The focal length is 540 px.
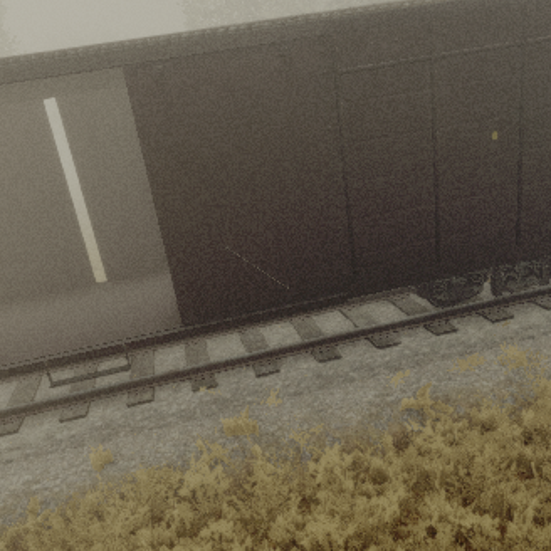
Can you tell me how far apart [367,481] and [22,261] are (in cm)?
754

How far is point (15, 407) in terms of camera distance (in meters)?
8.25

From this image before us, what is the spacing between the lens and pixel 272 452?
23.1 ft

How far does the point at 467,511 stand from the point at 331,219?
4.14 m

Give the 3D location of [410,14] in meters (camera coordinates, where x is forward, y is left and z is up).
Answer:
(7.21, -1.70, 3.23)

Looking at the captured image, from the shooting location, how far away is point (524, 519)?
552 cm

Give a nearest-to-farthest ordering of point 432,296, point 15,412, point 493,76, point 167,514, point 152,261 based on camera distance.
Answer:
point 167,514
point 493,76
point 15,412
point 432,296
point 152,261

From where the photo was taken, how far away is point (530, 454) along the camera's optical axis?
252 inches

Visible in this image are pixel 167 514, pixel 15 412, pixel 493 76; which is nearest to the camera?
pixel 167 514

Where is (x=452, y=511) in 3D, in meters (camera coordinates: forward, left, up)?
(5.67, -1.95, -2.61)

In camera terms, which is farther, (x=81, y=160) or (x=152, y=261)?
(x=152, y=261)

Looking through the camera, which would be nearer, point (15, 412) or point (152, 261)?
point (15, 412)

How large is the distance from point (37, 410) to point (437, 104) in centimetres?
749

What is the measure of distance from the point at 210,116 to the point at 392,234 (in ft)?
9.94

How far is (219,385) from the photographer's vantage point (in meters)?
8.45

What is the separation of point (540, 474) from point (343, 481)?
247 centimetres

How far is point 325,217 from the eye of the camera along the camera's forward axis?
7.66 meters

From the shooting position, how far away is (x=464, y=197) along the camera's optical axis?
807 centimetres

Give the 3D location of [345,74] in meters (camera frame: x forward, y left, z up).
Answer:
(7.27, -0.89, 2.53)

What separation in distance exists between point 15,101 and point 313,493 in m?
8.01

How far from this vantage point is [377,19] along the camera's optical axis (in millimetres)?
7139

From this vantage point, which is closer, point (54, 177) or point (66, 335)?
point (66, 335)

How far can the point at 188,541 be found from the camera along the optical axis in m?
5.27
